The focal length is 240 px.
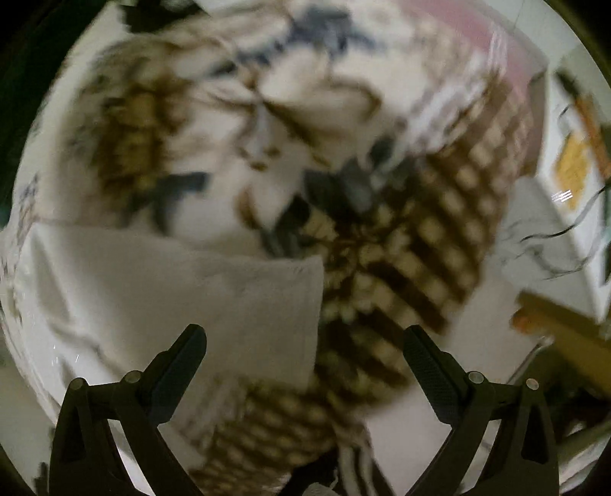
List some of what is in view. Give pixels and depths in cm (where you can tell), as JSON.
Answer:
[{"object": "brown-patterned bedspread", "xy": [401, 260]}, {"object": "white garment", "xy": [214, 298], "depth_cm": 19.8}]

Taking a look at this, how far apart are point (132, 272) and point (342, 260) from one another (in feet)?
0.719

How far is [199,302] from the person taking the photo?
0.200 m

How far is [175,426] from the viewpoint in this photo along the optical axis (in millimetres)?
212

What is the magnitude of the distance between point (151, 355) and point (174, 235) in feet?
0.465

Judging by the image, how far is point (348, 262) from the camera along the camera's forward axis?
18.2 cm

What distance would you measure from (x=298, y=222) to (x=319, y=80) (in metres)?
0.142

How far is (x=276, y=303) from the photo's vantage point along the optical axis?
19.1 centimetres

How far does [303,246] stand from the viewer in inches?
7.40

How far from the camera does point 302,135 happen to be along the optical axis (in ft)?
0.606

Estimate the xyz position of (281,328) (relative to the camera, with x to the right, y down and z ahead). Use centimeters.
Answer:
(-1.8, 6.0, 19.2)

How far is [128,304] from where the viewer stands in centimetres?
21.2

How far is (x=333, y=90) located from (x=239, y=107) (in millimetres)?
92

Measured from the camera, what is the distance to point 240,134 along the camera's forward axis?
0.191 metres

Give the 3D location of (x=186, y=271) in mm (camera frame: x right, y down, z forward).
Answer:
(-107, 13, 200)
